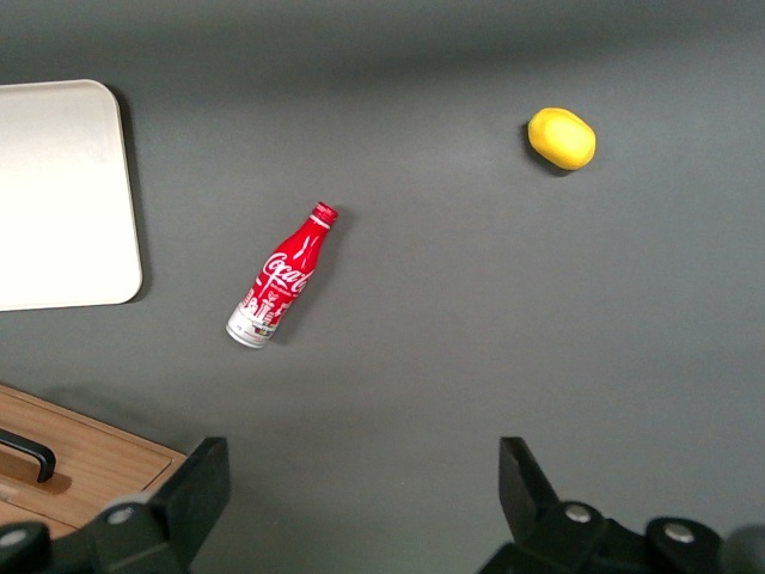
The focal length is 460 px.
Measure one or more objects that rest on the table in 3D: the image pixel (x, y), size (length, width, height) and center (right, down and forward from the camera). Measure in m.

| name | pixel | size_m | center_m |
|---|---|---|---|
| yellow lemon | [558, 134] | [0.079, 0.054, 0.039] | [0.202, -0.168, 0.524] |
| red coca-cola bottle | [288, 269] | [0.194, 0.052, 0.036] | [-0.115, -0.012, 0.553] |

